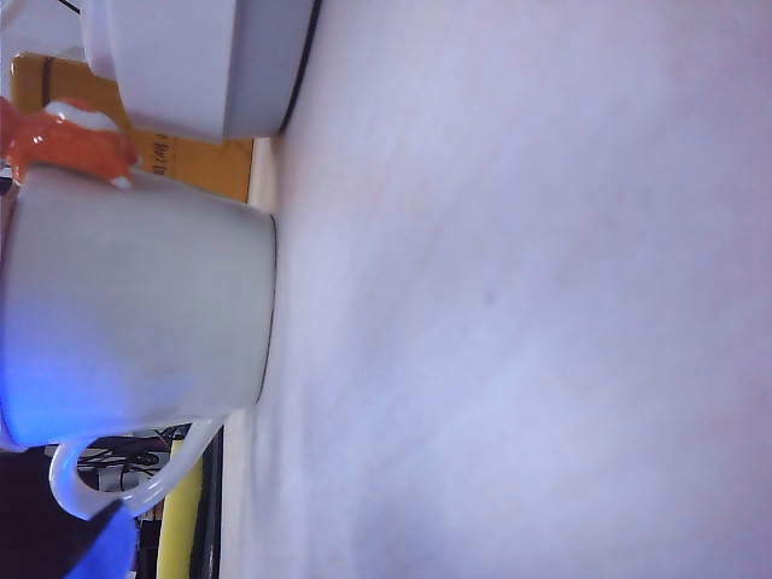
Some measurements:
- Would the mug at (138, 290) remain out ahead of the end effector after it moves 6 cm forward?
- yes
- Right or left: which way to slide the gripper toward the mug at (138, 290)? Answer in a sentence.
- To grasp the mug at (138, 290), the jaws have to slide left.
